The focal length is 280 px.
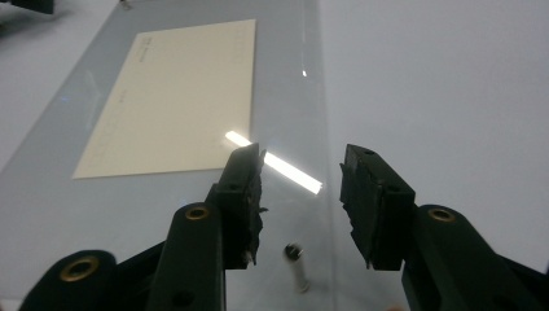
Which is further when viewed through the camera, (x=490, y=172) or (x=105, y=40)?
(x=105, y=40)

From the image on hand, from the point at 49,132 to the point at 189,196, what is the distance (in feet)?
0.502

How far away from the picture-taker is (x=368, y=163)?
8.6 cm

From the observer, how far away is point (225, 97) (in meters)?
0.240

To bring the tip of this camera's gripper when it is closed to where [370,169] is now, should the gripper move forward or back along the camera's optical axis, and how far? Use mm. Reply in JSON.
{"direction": "back", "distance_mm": 30}

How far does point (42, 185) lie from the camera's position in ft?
0.686

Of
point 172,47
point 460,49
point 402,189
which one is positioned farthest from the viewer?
point 172,47

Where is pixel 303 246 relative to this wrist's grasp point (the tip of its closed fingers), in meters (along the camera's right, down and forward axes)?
(0.008, 0.046, 0.050)

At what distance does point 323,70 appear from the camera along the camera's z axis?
0.246 meters

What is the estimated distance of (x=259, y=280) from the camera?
0.155 metres

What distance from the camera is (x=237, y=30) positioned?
0.975ft

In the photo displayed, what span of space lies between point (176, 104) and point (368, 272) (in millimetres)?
195

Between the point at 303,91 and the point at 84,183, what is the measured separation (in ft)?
0.598

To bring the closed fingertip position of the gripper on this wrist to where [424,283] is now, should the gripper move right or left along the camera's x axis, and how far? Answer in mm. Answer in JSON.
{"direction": "right", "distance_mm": 25}

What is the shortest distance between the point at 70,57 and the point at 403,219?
0.367m

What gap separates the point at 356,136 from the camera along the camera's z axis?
0.663 feet

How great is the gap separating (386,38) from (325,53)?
60mm

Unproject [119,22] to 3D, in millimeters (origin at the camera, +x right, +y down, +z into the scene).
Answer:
(-186, -160, 337)

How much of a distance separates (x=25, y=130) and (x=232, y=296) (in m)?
0.240

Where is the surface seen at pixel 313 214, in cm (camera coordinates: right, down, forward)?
(2.4, 3.6, 17.3)

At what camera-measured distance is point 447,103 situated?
0.690 feet

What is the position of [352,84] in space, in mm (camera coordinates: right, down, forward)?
(65, -58, 232)

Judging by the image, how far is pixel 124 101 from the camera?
0.829ft

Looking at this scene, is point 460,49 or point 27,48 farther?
point 27,48

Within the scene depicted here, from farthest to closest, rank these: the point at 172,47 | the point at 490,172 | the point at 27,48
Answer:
the point at 27,48
the point at 172,47
the point at 490,172

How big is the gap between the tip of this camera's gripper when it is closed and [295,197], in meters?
0.072

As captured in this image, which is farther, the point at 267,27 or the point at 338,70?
the point at 267,27
